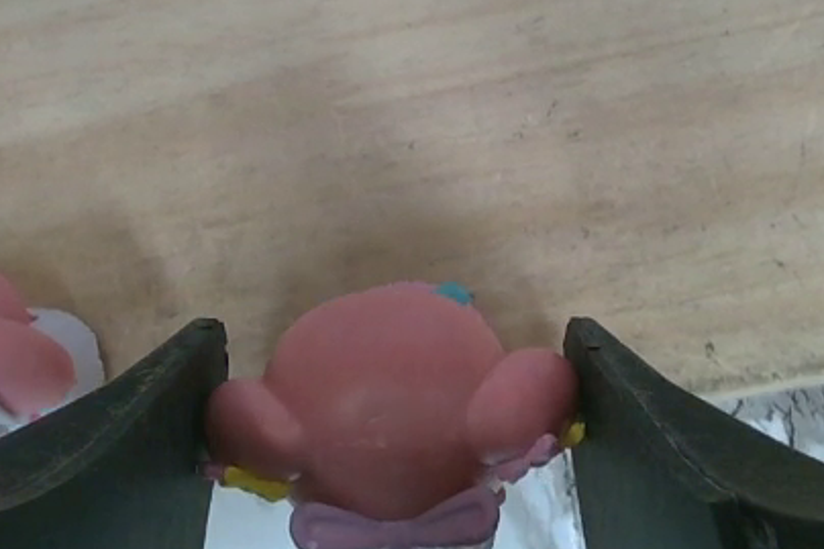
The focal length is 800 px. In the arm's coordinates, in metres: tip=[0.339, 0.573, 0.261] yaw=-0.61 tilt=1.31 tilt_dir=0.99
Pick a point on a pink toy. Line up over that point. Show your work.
Pink toy: at (390, 417)
Spot straight below the gripper: (396, 338)
Error right in the picture ≈ 0.004 m
Error up in the picture ≈ -0.021 m
Picture right, in the arm's axes = (cos(yaw), sin(yaw)) = (cos(-0.61), sin(-0.61)) = (0.820, -0.573)
Picture up, in the arm's axes = (-sin(yaw), cos(yaw)) = (0.573, 0.820)
Move = error right × picture right + error up × picture up = 0.004 × (0.820, -0.573) + (-0.021) × (0.573, 0.820) = (-0.009, -0.020) m
New position = tip + move = (0.339, 0.573) + (-0.009, -0.020) = (0.330, 0.553) m
Length of the move = √((-0.009)² + (-0.020)²) = 0.022 m
Lined up before the move (within 0.02 m)? 0.022 ≥ 0.02, so no
